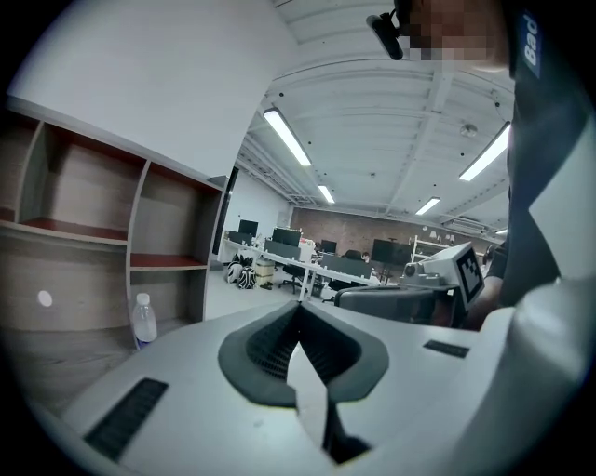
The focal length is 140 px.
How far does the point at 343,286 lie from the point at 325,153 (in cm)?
253.9

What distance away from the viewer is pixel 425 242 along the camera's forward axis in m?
3.519

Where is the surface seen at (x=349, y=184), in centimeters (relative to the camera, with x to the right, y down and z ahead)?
(134.4, -134.8, 344.1)

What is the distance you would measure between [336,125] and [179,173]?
2.176 meters

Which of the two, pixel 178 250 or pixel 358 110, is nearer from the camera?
pixel 178 250

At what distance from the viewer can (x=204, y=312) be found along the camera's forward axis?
0.433m

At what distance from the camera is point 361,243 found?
4.426m

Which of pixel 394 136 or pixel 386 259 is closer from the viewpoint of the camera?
pixel 394 136

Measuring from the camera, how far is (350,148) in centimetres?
210.2

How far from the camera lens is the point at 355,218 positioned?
15.025ft

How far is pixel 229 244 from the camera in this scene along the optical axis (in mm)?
3324

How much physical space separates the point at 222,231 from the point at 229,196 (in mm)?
940

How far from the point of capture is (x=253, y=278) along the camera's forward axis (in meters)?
2.604

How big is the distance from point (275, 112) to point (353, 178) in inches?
97.96

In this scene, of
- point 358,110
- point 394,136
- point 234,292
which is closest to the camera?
point 358,110

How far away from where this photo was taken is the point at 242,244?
10.126 feet

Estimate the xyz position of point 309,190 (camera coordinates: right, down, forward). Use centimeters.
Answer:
(36.3, -148.9, 442.8)

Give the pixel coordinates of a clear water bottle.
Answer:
[143, 320]
